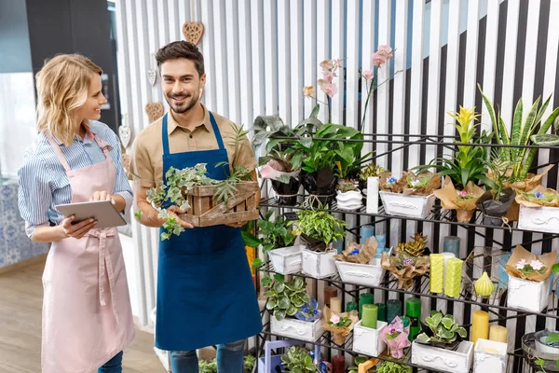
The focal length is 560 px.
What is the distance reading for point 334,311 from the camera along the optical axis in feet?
9.34

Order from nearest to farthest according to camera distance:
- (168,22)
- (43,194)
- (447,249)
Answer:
(43,194) < (447,249) < (168,22)

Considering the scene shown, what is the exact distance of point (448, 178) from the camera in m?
2.42

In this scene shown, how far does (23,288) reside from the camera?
4617 mm

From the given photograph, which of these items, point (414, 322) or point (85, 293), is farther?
point (414, 322)

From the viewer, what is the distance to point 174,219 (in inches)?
85.1

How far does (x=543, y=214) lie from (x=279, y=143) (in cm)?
116

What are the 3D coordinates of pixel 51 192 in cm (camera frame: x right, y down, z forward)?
(-88, 2, 218)

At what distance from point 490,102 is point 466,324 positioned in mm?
1080

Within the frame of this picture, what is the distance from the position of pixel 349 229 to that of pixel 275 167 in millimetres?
543

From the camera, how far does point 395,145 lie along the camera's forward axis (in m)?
2.73

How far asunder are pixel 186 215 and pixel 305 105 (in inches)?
40.2

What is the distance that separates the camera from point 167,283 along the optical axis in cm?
243

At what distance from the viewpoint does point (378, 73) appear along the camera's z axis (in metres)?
2.69

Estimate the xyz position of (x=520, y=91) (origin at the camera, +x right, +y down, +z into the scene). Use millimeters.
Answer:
(1055, -414, 2469)

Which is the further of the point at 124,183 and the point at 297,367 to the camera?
the point at 297,367

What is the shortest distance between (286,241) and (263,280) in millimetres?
233

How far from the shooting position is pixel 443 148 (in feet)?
8.64

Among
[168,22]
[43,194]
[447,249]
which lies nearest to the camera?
[43,194]

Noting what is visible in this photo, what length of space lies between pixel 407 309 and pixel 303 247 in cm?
57

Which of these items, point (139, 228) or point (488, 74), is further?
point (139, 228)

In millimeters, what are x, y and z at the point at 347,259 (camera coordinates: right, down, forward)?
(313, 339, 2613)

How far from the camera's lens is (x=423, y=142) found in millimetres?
2350
